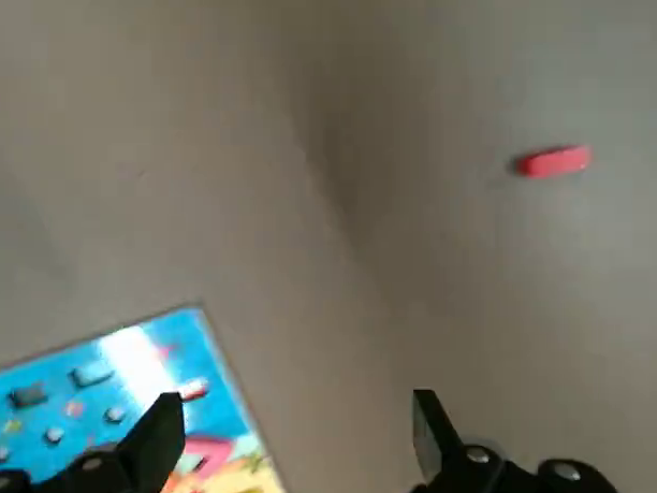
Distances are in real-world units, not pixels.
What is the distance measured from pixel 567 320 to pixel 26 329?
34.8 centimetres

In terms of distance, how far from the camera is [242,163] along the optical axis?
0.789 feet

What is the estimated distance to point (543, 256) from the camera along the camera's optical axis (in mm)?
260

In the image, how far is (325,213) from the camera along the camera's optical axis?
24.9 centimetres

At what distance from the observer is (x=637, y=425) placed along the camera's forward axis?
11.46 inches

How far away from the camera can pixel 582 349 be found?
276 mm

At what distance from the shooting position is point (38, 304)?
25.5cm

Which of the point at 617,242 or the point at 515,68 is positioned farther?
the point at 617,242

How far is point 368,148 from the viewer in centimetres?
24.1

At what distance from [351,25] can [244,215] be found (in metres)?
0.121

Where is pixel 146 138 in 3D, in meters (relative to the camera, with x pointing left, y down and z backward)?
(0.104, -0.062, -0.235)

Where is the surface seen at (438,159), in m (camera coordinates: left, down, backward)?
(-0.064, -0.051, -0.244)

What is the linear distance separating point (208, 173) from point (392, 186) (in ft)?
0.353

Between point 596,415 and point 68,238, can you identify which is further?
point 596,415

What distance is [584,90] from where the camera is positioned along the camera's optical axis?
23.8 centimetres

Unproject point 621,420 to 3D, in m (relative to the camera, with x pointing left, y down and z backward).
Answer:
(-0.205, 0.122, -0.290)

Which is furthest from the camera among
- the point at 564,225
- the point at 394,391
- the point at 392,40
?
the point at 394,391

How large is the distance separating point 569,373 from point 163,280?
0.898ft

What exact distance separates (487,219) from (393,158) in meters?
0.069

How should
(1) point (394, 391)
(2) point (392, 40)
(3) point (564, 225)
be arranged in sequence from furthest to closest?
(1) point (394, 391) → (3) point (564, 225) → (2) point (392, 40)

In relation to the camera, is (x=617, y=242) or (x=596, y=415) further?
(x=596, y=415)

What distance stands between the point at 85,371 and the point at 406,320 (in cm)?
20.9

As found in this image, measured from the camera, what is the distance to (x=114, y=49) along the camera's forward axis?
224 mm
